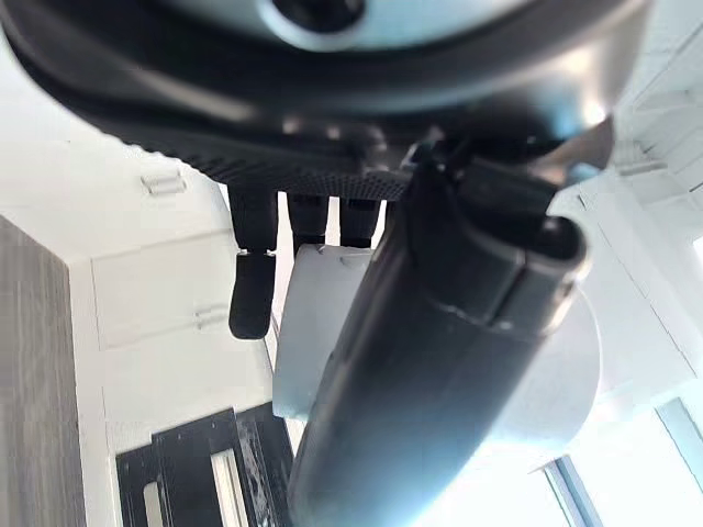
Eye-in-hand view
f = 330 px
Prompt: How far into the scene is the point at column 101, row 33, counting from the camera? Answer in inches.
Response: The point at column 101, row 33 sits about 1.7 in away.

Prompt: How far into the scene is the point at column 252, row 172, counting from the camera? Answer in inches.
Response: The point at column 252, row 172 sits about 3.0 in away.

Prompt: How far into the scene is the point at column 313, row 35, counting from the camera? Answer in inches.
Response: The point at column 313, row 35 sits about 1.6 in away.

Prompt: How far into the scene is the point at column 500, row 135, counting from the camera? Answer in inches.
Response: The point at column 500, row 135 sits about 2.0 in away.

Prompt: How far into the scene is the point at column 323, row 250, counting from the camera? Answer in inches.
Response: The point at column 323, row 250 sits about 4.6 in away.

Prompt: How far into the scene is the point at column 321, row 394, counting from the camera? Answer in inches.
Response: The point at column 321, row 394 sits about 2.8 in away.

